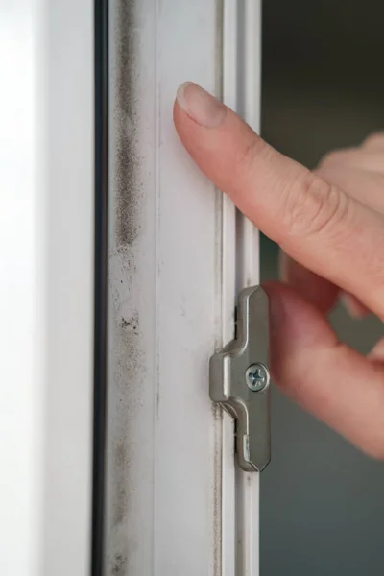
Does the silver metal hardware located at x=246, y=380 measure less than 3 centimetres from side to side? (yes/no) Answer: yes
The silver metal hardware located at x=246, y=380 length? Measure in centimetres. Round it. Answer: 5
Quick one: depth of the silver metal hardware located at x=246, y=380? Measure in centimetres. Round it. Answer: 27
